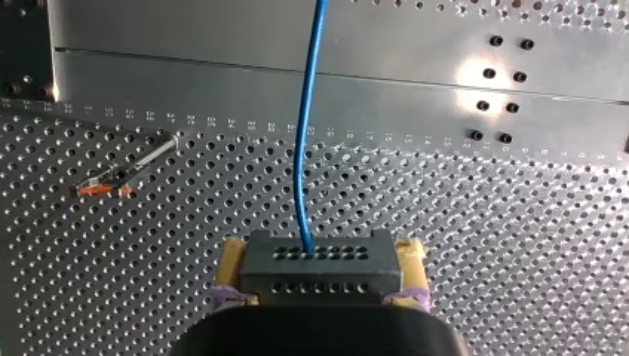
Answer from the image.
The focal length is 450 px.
* **the spot at (68, 171) depth estimate:** 461 millimeters
* **range to the spot at (522, 22):** 421 millimeters
* **camera distance difference the spot at (114, 246) vs the spot at (27, 43):** 73 millimeters
* **the spot at (181, 318) range from camera:** 515 millimeters
* **3D distance between the spot at (104, 166) and the spot at (114, 246):** 92 millimeters
* **range to the spot at (193, 285):** 502 millimeters
* **estimated depth of the spot at (104, 166):** 457 millimeters
